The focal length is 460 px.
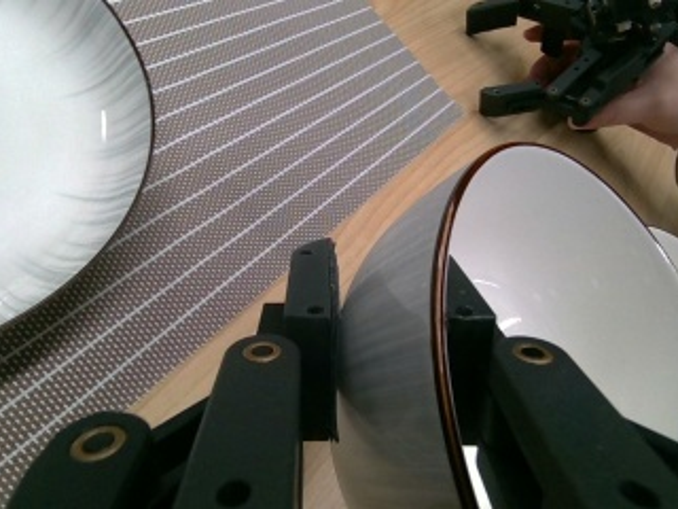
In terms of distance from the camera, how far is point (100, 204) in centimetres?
16.0

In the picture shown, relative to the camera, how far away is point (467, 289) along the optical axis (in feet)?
0.276

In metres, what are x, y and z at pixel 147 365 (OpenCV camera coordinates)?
(-0.069, 0.040, 0.164)

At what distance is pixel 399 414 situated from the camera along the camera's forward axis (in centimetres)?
7.2

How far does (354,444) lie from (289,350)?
2.3cm

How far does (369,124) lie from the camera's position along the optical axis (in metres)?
0.277

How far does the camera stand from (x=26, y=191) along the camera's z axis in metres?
0.160

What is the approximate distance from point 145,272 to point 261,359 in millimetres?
123

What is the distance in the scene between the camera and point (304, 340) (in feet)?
0.260

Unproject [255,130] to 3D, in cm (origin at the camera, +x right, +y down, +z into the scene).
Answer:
(-4.2, -6.2, 23.1)

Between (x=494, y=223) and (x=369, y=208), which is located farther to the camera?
(x=369, y=208)

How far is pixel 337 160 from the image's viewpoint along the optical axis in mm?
251

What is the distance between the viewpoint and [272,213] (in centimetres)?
21.7

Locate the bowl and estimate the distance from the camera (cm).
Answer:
(560, 308), 17.4 cm

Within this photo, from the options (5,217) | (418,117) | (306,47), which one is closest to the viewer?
(5,217)

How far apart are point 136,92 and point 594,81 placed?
28.8 centimetres

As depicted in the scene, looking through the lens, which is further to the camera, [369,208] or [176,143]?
[369,208]

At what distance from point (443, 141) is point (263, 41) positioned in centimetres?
13.1
